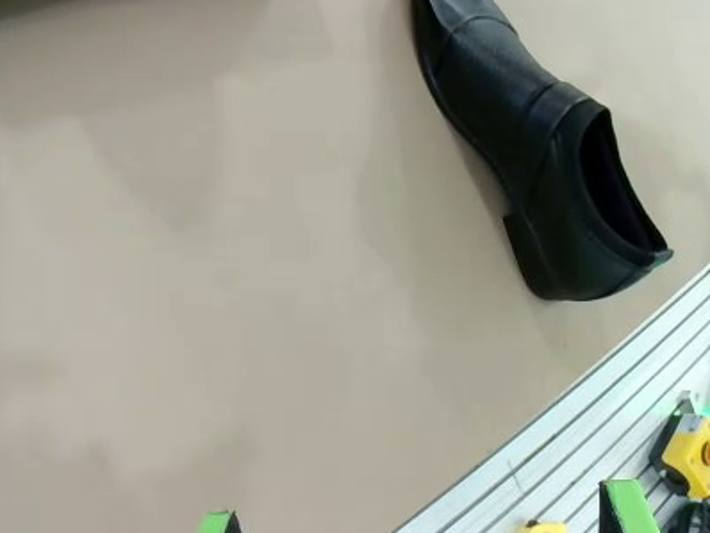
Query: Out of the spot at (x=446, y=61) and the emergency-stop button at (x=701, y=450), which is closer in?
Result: spot at (x=446, y=61)
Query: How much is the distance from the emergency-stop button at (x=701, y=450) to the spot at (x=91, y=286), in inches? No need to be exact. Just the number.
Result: 27
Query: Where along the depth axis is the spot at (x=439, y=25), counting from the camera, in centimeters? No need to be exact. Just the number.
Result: 43
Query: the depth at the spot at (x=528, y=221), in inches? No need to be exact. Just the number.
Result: 17
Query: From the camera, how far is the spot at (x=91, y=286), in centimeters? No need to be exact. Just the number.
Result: 32
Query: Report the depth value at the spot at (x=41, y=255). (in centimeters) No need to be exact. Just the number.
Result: 31
